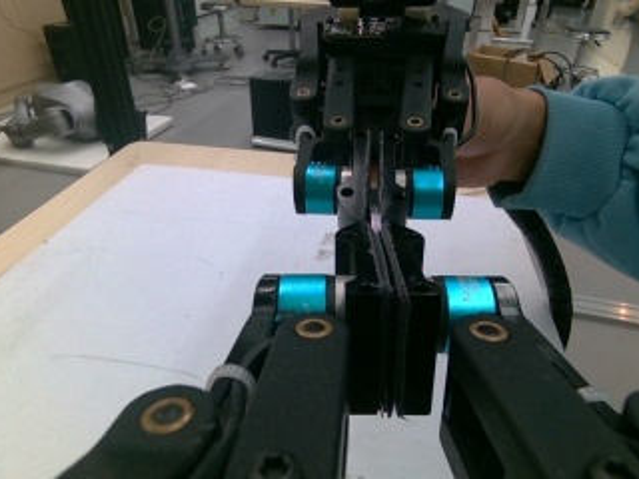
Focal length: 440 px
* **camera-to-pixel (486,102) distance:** 20.9 centimeters
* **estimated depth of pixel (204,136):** 228.4 centimeters
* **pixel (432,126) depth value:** 15.6 centimeters
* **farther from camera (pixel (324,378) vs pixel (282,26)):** Pixel (282,26)
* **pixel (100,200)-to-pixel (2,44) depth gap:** 192.6 centimeters
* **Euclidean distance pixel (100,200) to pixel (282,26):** 445.4 centimeters
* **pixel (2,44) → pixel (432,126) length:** 309.8 centimeters
